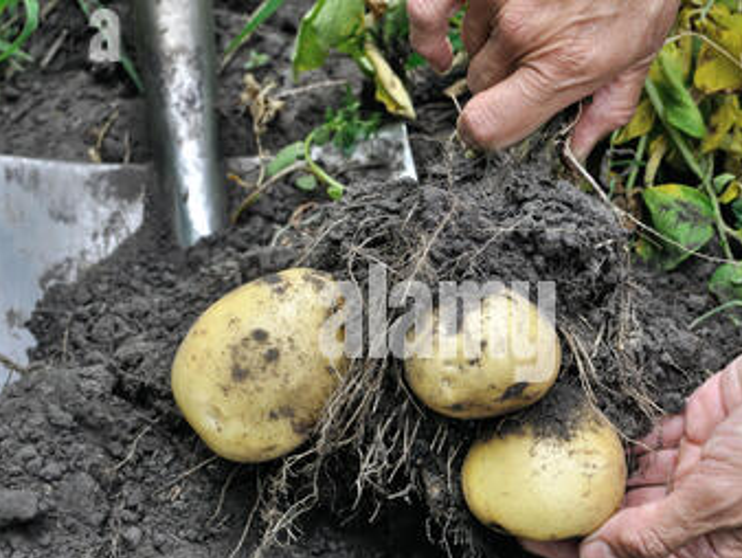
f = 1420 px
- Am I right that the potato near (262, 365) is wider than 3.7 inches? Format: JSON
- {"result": false}
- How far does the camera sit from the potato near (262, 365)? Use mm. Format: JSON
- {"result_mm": 630}
